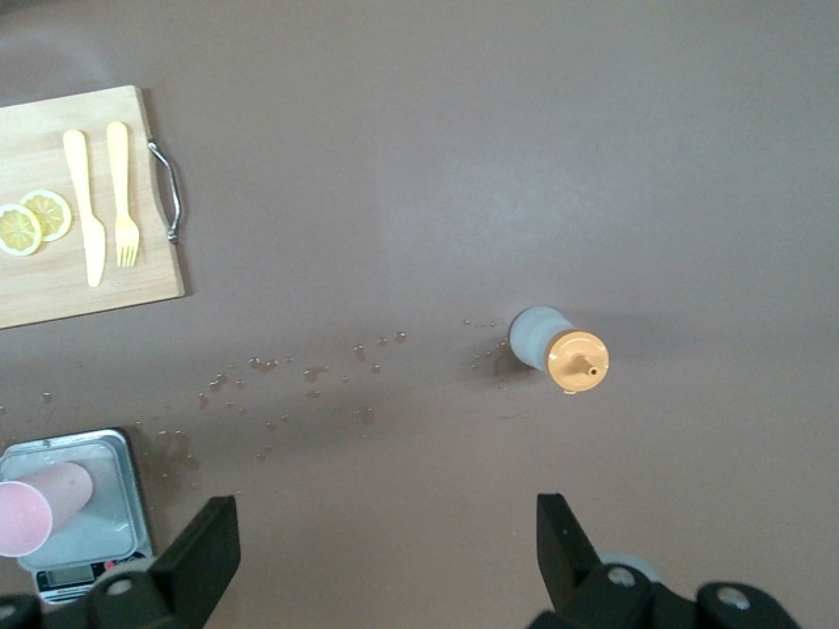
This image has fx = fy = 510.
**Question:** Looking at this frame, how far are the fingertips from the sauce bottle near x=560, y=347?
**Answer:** 30.1 cm

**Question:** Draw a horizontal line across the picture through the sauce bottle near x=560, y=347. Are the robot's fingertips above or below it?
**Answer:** below

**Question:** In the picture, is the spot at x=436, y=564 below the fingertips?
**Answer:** yes

